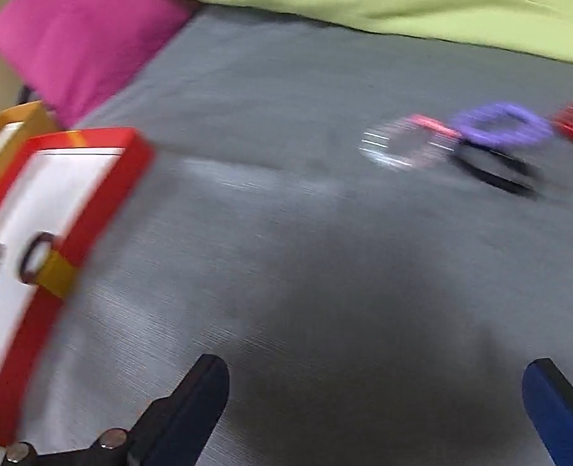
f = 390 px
depth at the point at column 124, row 50 - 44.5 centimeters
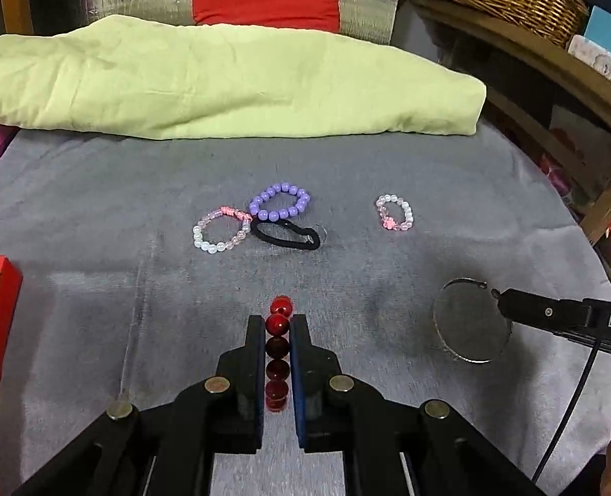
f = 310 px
depth at the point at column 418, row 429 - 6.8 centimeters
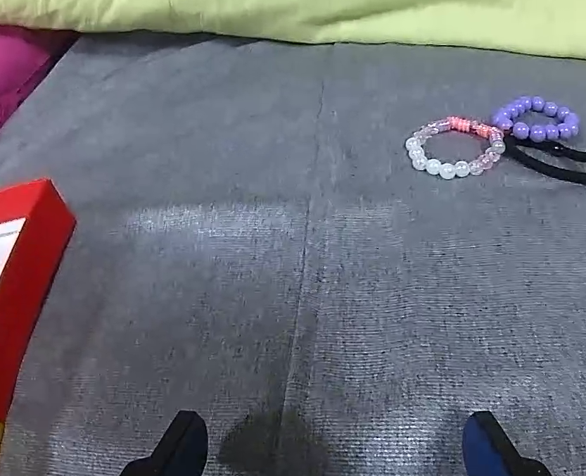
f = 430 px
depth at the point at column 340, row 117 - 24.9 centimeters
